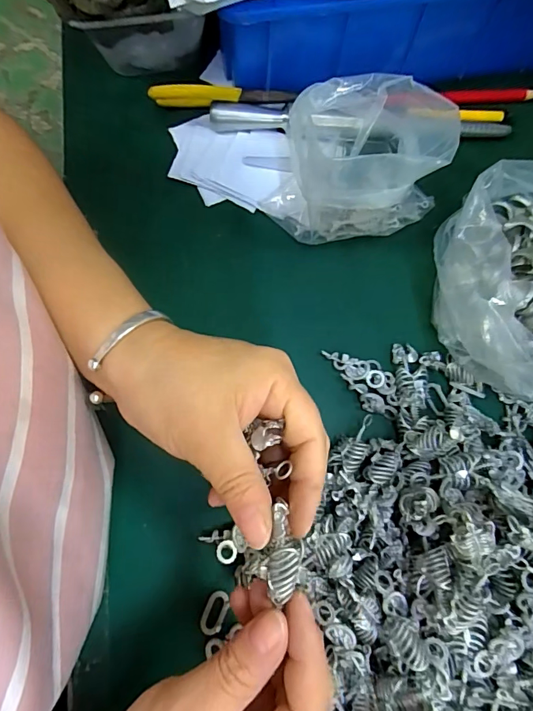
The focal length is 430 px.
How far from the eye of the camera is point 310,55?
32.2 cm

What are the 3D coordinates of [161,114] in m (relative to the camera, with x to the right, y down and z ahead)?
(-0.086, -0.197, 0.349)

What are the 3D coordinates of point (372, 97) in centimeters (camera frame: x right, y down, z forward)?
(6.8, -16.6, 27.5)

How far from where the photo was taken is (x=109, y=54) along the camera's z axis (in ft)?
1.113

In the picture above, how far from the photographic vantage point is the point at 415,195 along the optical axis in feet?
1.085

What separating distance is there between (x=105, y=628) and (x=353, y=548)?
0.529ft

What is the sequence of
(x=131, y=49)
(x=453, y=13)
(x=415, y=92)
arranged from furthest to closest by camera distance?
(x=131, y=49), (x=453, y=13), (x=415, y=92)

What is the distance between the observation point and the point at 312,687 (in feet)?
0.534

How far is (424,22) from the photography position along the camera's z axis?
0.300 meters

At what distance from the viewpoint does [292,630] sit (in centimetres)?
17.3

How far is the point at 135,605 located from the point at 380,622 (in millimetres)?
148

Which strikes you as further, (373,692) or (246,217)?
(246,217)

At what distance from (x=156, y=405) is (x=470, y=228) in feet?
0.773

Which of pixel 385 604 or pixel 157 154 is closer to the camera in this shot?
pixel 385 604

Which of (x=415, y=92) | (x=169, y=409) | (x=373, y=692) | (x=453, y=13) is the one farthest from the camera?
(x=453, y=13)

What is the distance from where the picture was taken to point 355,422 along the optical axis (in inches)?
11.75

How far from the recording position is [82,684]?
0.255 metres

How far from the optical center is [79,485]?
213 mm

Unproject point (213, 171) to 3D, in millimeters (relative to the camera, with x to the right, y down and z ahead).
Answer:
(-41, -142, 331)

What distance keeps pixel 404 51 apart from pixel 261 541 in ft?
1.185

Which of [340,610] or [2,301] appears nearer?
[2,301]

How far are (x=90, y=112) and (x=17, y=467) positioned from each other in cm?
28.5

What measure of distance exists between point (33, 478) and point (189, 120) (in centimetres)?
29.6
